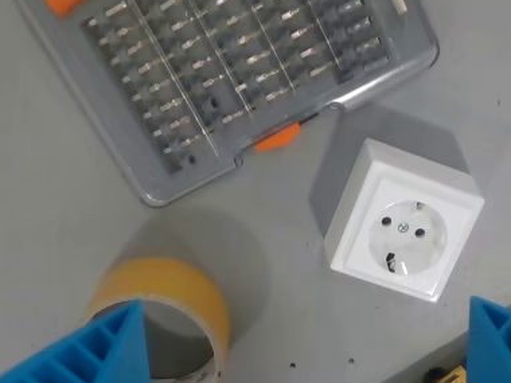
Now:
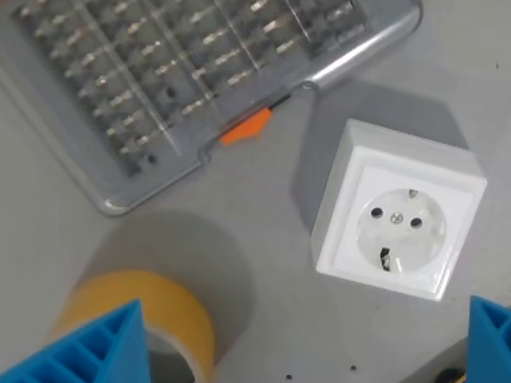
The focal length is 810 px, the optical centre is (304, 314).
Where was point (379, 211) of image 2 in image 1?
[389, 220]
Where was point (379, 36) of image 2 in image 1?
[400, 69]
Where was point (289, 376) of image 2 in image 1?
[293, 364]
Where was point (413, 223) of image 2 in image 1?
[417, 233]
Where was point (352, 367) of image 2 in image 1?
[350, 360]
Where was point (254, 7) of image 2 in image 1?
[294, 35]
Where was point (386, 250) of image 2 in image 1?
[392, 255]
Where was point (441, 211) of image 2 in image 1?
[443, 224]
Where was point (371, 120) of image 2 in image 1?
[386, 141]
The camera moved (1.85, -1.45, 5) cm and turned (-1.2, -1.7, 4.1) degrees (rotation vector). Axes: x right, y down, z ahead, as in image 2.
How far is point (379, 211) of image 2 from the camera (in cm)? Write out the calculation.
In image 1: (389, 220)
Lens distortion: small
Corrected for the turn = (389, 220) rotated by (1.2, 1.7, -4.1) degrees = (406, 196)
Disparity in x = 406 − 379 = 27 px
Pixels from centre = 406 − 304 = 102 px
Depth = (focal length × move right − pixels from centre × move ahead) / disparity = (810 × 1.85 − 102 × 5) / 27 = (1498.5 − 510) / 27 = 988.5 / 27 = 36.6 cm
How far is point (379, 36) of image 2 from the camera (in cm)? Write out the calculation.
In image 1: (400, 69)
Lens distortion: small
Corrected for the turn = (400, 69) rotated by (1.2, 1.7, -4.1) degrees = (407, 42)
Disparity in x = 407 − 379 = 28 px
Pixels from centre = 407 − 304 = 103 px
Depth = (focal length × move right − pixels from centre × move ahead) / disparity = (810 × 1.85 − 103 × 5) / 28 = (1498.5 − 515) / 28 = 983.5 / 28 = 35.1 cm
